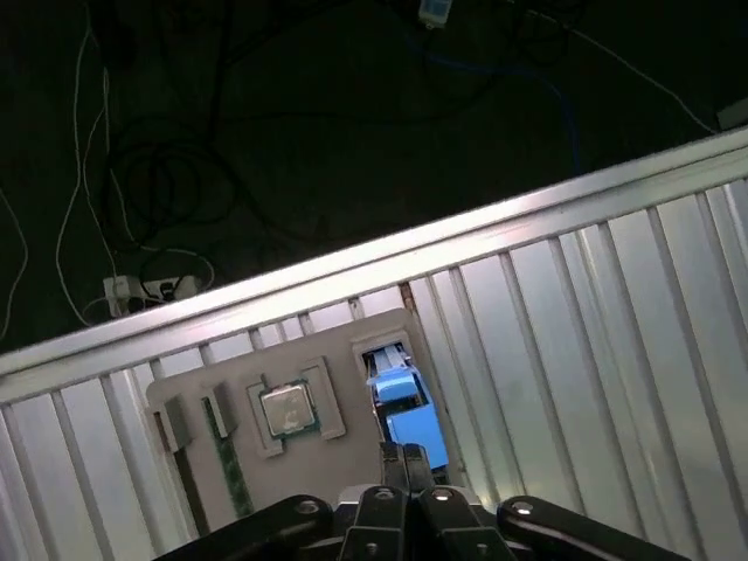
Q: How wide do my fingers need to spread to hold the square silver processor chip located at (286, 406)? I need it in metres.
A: Roughly 0.034 metres.
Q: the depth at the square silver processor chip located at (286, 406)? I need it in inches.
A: Estimated at 13.0 inches.
